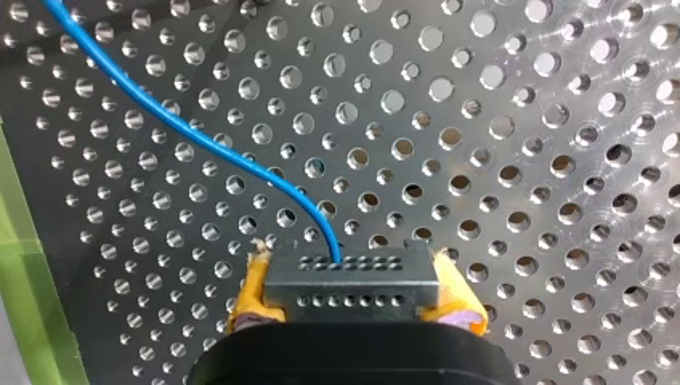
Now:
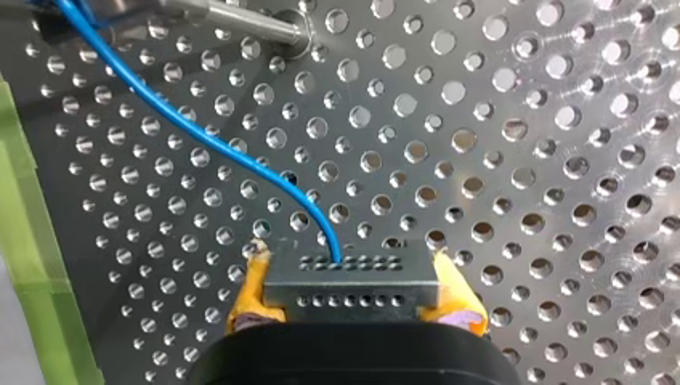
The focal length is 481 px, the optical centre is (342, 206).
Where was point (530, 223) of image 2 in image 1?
[516, 221]
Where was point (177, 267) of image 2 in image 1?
[162, 262]
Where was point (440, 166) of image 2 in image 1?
[427, 163]
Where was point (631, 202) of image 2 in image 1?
[616, 202]
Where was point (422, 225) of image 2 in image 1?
[409, 222]
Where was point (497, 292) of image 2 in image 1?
[483, 289]
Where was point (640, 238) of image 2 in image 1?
[625, 237]
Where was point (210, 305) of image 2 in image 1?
[197, 301]
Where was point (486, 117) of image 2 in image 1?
[474, 115]
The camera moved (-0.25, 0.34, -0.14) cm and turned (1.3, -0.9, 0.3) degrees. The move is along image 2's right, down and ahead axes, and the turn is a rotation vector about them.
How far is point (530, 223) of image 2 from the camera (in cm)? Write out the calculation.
In image 1: (516, 221)
Lens distortion: small
Without the rotation = (516, 221) rotated by (-1.3, 0.9, -0.3) degrees = (525, 231)
Disparity in y = 231 − 223 = 8 px, too small to triangulate
Depth ≈ 20.5 cm
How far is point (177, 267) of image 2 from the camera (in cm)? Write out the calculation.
In image 1: (162, 262)
Lens distortion: small
Without the rotation = (162, 262) rotated by (-1.3, 0.9, -0.3) degrees = (170, 274)
Disparity in x = 170 − 177 = -7 px, too small to triangulate
Depth ≈ 24.9 cm
